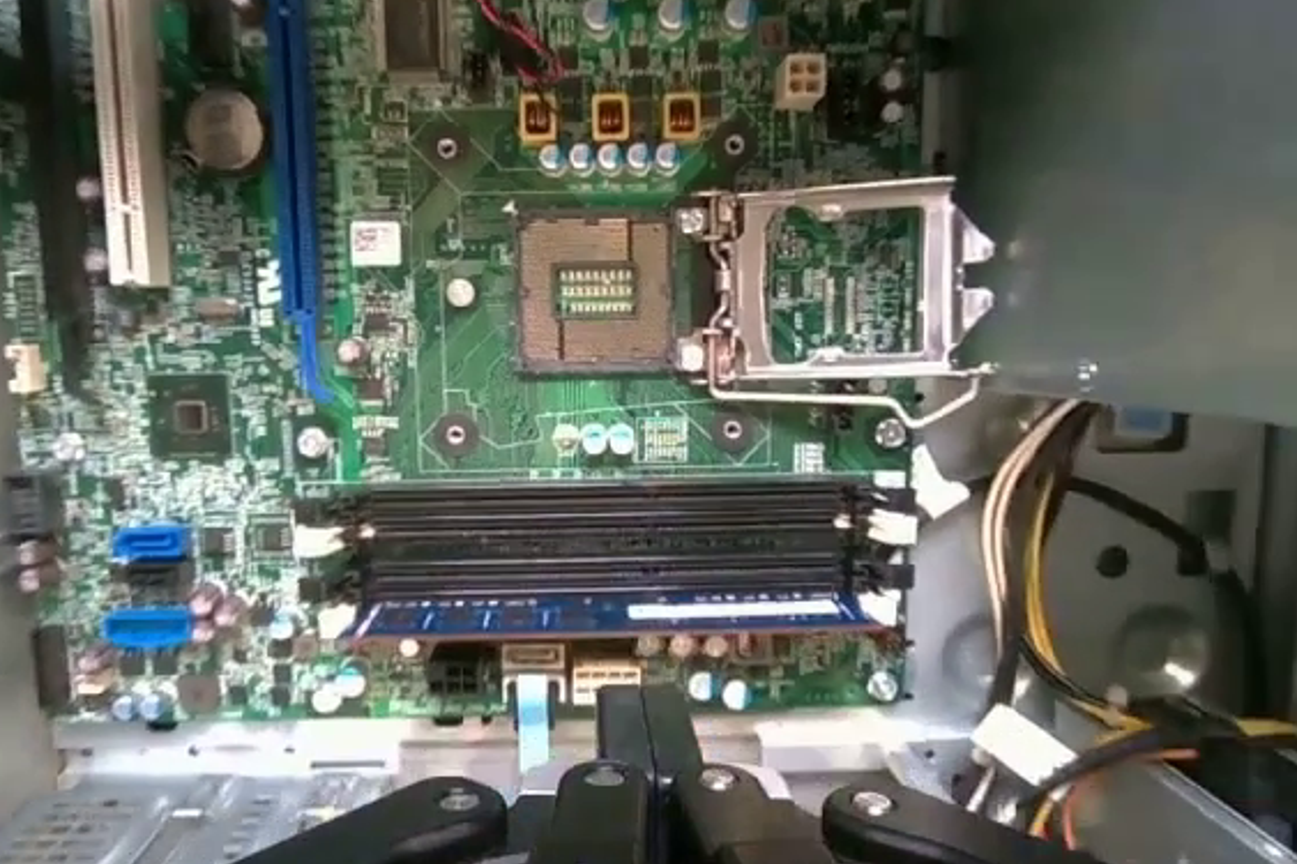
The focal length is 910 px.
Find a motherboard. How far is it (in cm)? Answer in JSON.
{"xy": [422, 408], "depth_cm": 24.8}
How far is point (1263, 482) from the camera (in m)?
0.26
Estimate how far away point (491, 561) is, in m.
0.25
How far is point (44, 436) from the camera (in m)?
0.25
